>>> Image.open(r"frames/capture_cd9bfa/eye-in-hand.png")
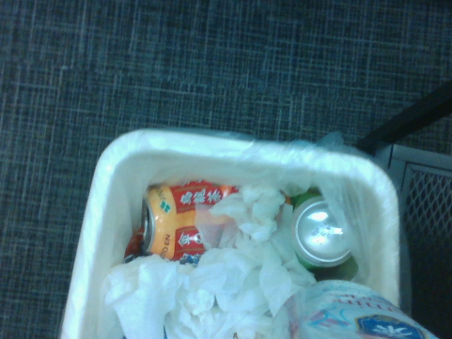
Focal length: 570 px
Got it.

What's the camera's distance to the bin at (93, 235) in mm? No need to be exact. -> 408 mm.
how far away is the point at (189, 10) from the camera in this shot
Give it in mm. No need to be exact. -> 785 mm.
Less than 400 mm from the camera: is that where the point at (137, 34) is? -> No.
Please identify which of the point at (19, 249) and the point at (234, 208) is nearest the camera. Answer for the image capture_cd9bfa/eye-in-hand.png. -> The point at (234, 208).
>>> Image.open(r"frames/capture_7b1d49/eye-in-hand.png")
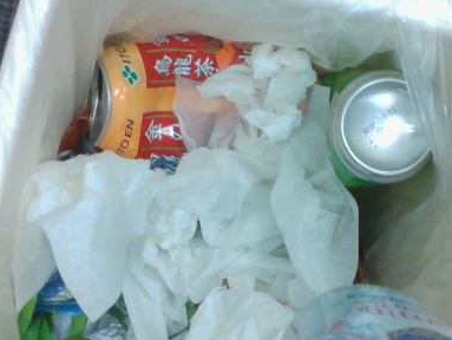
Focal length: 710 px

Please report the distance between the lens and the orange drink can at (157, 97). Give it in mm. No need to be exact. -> 395 mm.
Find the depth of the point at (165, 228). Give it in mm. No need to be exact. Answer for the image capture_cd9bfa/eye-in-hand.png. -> 489 mm.
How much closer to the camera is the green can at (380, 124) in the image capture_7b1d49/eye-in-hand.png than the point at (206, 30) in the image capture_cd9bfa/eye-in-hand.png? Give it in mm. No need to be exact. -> 442 mm.
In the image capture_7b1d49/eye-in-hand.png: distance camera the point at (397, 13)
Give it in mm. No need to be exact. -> 301 mm.
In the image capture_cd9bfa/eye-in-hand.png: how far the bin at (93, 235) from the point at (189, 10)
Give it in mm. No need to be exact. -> 463 mm.
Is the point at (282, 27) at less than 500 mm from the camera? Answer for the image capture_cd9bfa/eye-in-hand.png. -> No.
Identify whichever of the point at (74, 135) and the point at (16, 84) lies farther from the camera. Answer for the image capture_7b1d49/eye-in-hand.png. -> The point at (74, 135).
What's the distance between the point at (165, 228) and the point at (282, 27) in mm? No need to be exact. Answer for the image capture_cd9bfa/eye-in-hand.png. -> 404 mm.
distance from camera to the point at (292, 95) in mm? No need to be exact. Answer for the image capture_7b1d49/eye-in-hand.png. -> 389 mm.
